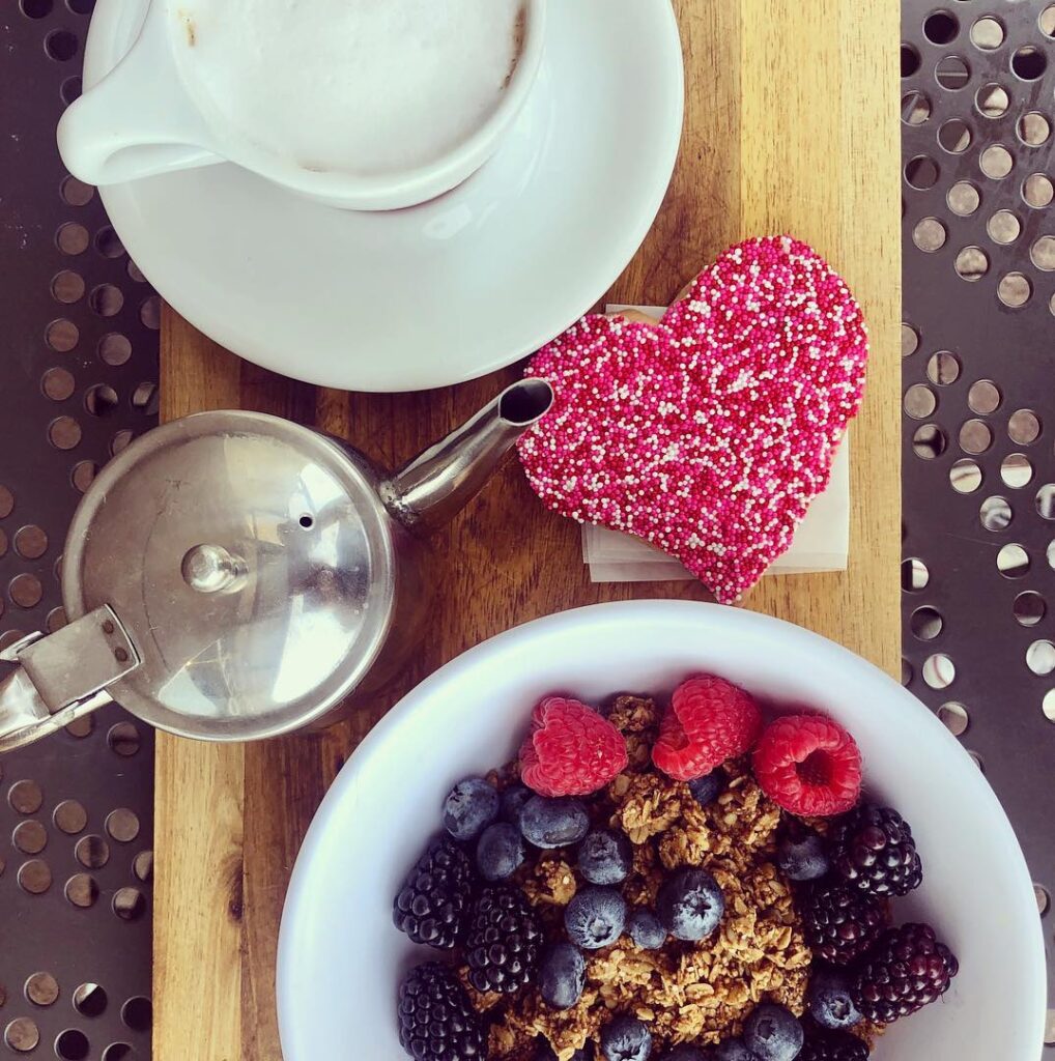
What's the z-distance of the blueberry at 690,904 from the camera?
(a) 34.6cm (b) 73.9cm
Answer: a
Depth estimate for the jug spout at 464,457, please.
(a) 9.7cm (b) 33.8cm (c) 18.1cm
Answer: b
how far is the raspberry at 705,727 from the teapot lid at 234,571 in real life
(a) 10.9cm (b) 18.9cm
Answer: a
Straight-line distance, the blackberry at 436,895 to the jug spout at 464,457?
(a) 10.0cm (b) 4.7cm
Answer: a
